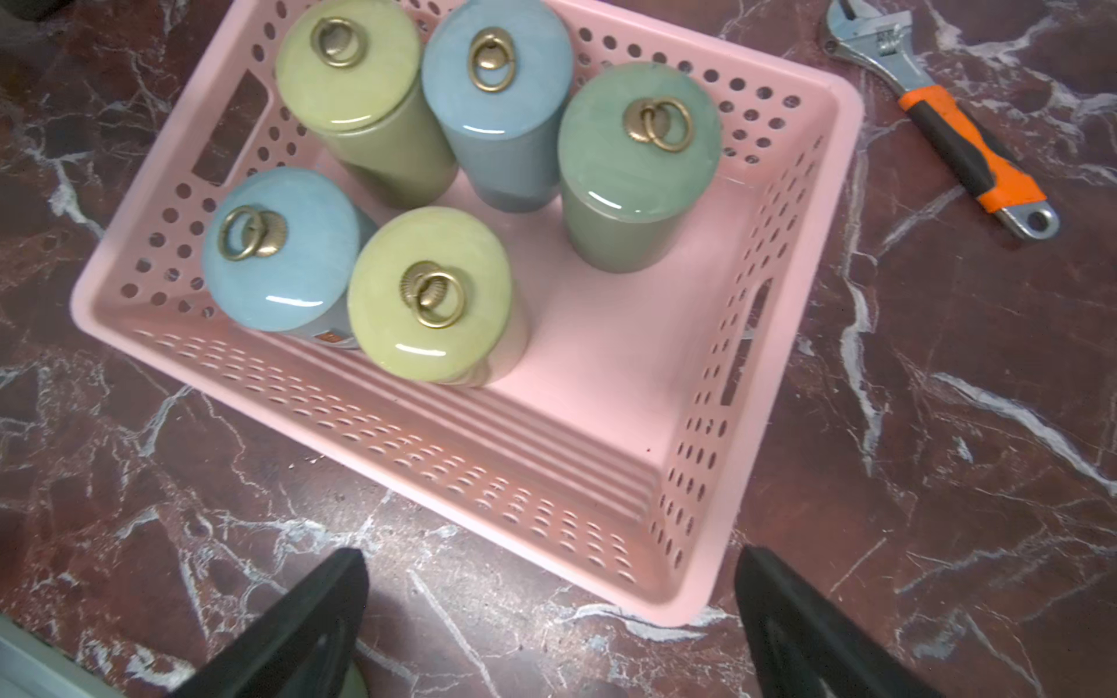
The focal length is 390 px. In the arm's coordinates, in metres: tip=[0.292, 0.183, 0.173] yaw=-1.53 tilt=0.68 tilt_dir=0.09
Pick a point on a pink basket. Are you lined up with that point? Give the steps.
Pink basket: pixel (591, 461)
Spot straight below the gripper: (559, 484)
Offset right in the image ≈ 0.021 m
Offset up in the image ≈ 0.014 m
Image right, in the arm's axes = (cos(yaw), sin(yaw)) = (cos(-1.53), sin(-1.53)) = (0.041, -0.999)
Image up, in the arm's axes = (-sin(yaw), cos(yaw)) = (0.999, 0.041)
Move = offset right * image right + offset up * image up = 0.021 * (0.041, -0.999) + 0.014 * (0.999, 0.041) = (0.015, -0.020) m
Target = tip + move = (0.292, 0.183) + (0.015, -0.020) = (0.307, 0.163) m
Length of the move = sqrt(0.015^2 + (-0.020)^2) = 0.025 m
Lined up (within 0.02 m)? 0.025 >= 0.02, so no
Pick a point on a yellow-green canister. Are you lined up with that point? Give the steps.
Yellow-green canister: pixel (351, 52)
Spot straight below the gripper: (559, 484)
Offset right in the image ≈ -0.105 m
Offset up in the image ≈ 0.204 m
Image right, in the arm's axes = (cos(yaw), sin(yaw)) = (cos(-1.53), sin(-1.53)) = (0.041, -0.999)
Image up, in the arm's axes = (-sin(yaw), cos(yaw)) = (0.999, 0.041)
Move = offset right * image right + offset up * image up = -0.105 * (0.041, -0.999) + 0.204 * (0.999, 0.041) = (0.199, 0.113) m
Target = tip + move = (0.292, 0.183) + (0.199, 0.113) = (0.491, 0.296) m
Length of the move = sqrt(0.199^2 + 0.113^2) = 0.229 m
Lined up (within 0.02 m)? 0.229 >= 0.02, so no
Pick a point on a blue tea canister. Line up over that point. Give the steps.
Blue tea canister: pixel (498, 59)
Spot straight below the gripper: (559, 484)
Offset right in the image ≈ -0.030 m
Offset up in the image ≈ 0.196 m
Image right, in the arm's axes = (cos(yaw), sin(yaw)) = (cos(-1.53), sin(-1.53)) = (0.041, -0.999)
Image up, in the arm's axes = (-sin(yaw), cos(yaw)) = (0.999, 0.041)
Move = offset right * image right + offset up * image up = -0.030 * (0.041, -0.999) + 0.196 * (0.999, 0.041) = (0.195, 0.038) m
Target = tip + move = (0.292, 0.183) + (0.195, 0.038) = (0.487, 0.221) m
Length of the move = sqrt(0.195^2 + 0.038^2) = 0.199 m
Lined up before the move (within 0.02 m)? 0.199 >= 0.02, so no
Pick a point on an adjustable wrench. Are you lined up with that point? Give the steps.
Adjustable wrench: pixel (867, 37)
Spot straight below the gripper: (559, 484)
Offset right in the image ≈ 0.215 m
Offset up in the image ≈ 0.285 m
Image right, in the arm's axes = (cos(yaw), sin(yaw)) = (cos(-1.53), sin(-1.53)) = (0.041, -0.999)
Image up, in the arm's axes = (-sin(yaw), cos(yaw)) = (0.999, 0.041)
Move = offset right * image right + offset up * image up = 0.215 * (0.041, -0.999) + 0.285 * (0.999, 0.041) = (0.294, -0.203) m
Target = tip + move = (0.292, 0.183) + (0.294, -0.203) = (0.586, -0.020) m
Length of the move = sqrt(0.294^2 + (-0.203)^2) = 0.357 m
Lined up (within 0.02 m)? 0.357 >= 0.02, so no
